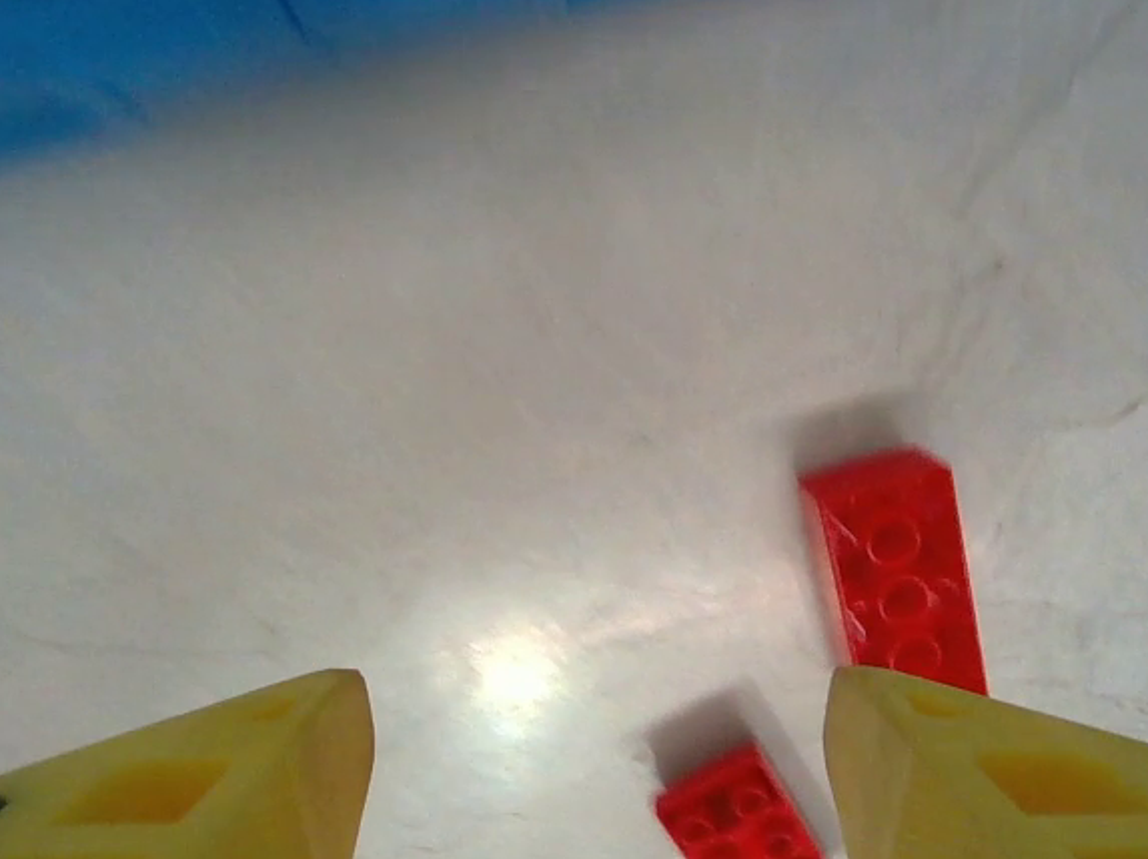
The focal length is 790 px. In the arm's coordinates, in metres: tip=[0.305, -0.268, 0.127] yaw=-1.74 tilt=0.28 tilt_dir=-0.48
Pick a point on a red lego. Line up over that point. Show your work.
Red lego: at (884, 509)
Where the gripper would land: (555, 471)
Offset right in the picture ≈ 0.076 m
Offset up in the picture ≈ -0.005 m
Picture right, in the arm's axes = (cos(yaw), sin(yaw)) = (cos(-1.74), sin(-1.74)) = (-0.168, -0.986)
Picture up, in the arm's axes = (-sin(yaw), cos(yaw)) = (0.986, -0.168)
Move = offset right × picture right + offset up × picture up = 0.076 × (-0.168, -0.986) + (-0.005) × (0.986, -0.168) = (-0.018, -0.074) m
Target = tip + move = (0.305, -0.268) + (-0.018, -0.074) = (0.287, -0.342) m
Distance to move = √((-0.018)² + (-0.074)²) = 0.076 m
Lined up before the move (within 0.02 m)? 0.076 ≥ 0.02, so no
